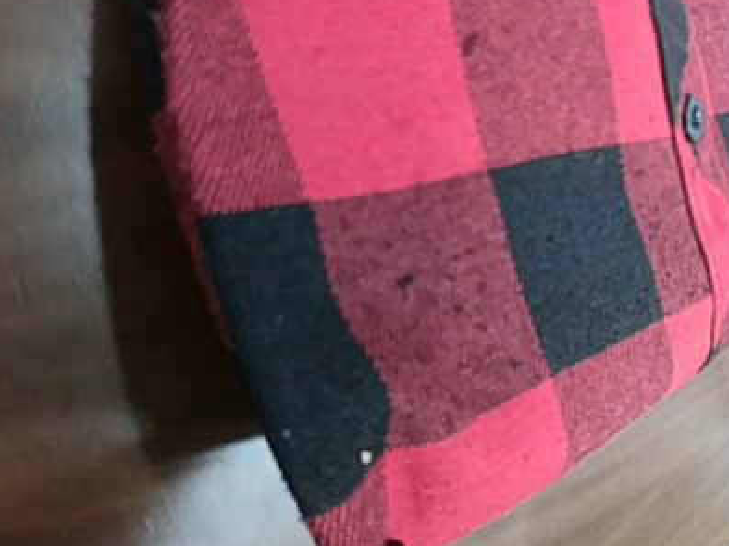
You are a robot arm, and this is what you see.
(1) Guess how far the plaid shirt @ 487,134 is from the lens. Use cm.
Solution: 12.3 centimeters
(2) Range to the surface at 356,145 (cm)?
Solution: 10.9 centimeters
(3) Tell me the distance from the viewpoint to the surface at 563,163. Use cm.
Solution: 13.3 centimeters
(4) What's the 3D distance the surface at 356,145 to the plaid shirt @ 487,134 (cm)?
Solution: 3.0 centimeters
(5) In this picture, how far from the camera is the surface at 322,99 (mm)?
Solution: 106 millimeters
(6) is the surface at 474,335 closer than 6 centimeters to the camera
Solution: nope
